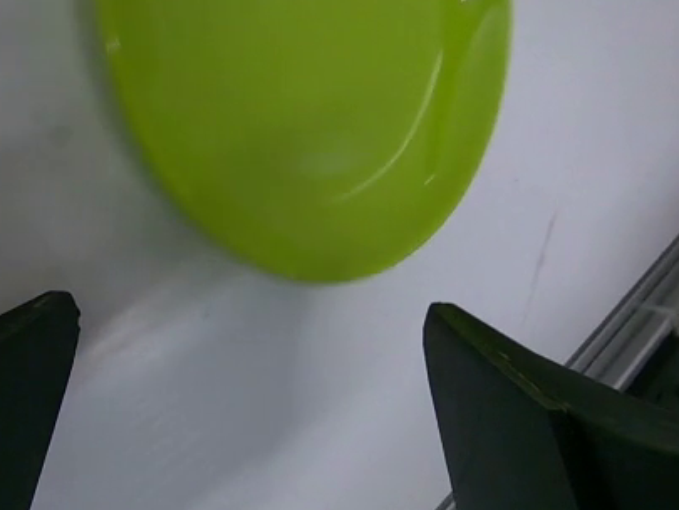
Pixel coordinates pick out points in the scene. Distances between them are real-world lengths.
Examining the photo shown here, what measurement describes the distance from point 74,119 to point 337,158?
3.25 inches

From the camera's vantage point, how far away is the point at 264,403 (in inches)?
7.71

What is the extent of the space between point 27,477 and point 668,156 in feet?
1.258

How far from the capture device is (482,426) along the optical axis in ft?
0.367

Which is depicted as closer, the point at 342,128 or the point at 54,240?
the point at 54,240

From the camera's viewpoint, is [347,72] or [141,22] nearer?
[141,22]

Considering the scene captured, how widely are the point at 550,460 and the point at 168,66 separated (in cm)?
11.7

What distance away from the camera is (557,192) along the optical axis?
12.15 inches

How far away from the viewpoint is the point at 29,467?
0.123 metres

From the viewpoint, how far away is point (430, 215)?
22.2cm

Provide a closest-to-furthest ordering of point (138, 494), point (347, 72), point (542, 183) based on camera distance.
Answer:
point (138, 494)
point (347, 72)
point (542, 183)

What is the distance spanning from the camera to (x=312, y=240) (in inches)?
7.57

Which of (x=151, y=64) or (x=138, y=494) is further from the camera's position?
(x=138, y=494)

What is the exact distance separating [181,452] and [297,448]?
1.78 inches

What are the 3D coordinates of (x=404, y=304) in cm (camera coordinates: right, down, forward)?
(2.3, 1.7, 23.8)

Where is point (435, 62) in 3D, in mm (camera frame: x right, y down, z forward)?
(32, -65, 224)

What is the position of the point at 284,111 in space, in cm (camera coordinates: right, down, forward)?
(-1.6, -4.0, 18.2)

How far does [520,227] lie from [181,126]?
0.176 m

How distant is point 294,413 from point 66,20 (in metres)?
0.130

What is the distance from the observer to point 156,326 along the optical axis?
0.540ft

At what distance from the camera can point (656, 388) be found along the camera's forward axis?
41.4cm

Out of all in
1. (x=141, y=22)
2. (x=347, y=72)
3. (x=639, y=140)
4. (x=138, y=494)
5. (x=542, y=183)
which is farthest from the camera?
(x=639, y=140)

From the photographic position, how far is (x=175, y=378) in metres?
0.171
